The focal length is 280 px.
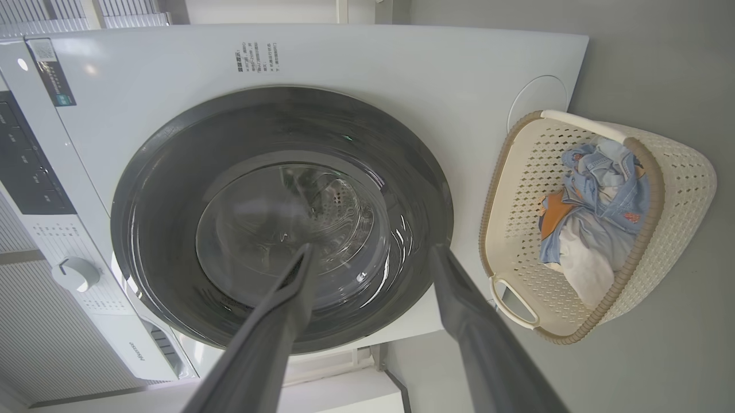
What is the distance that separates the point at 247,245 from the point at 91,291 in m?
0.24

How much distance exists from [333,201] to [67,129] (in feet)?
1.10

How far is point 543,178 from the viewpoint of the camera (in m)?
0.46

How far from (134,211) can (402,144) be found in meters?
0.32

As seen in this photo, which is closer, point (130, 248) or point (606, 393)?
point (130, 248)

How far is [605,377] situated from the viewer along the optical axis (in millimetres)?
451

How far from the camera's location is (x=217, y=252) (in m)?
0.44

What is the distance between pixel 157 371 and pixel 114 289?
216 millimetres

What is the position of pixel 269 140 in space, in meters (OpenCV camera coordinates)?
(-0.112, -0.104, 0.328)

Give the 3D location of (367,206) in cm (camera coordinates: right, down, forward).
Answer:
(0.3, -3.8, 47.8)

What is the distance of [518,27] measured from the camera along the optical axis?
1.748 feet

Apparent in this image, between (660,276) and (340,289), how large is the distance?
46.6 centimetres

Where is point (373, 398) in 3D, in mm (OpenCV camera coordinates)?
(47, 993, 1639)

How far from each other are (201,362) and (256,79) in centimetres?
51.7

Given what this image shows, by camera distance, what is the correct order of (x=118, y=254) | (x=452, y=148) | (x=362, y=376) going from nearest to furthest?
(x=118, y=254) < (x=452, y=148) < (x=362, y=376)

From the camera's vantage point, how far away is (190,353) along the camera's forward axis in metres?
0.52

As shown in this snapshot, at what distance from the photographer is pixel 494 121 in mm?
416

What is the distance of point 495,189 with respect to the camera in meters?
0.47

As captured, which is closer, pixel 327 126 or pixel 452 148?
pixel 327 126

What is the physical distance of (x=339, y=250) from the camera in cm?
52.2

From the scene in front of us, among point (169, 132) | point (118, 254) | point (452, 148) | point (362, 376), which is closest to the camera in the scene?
point (169, 132)

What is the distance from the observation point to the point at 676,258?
0.30 m

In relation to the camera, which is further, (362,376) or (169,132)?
(362,376)
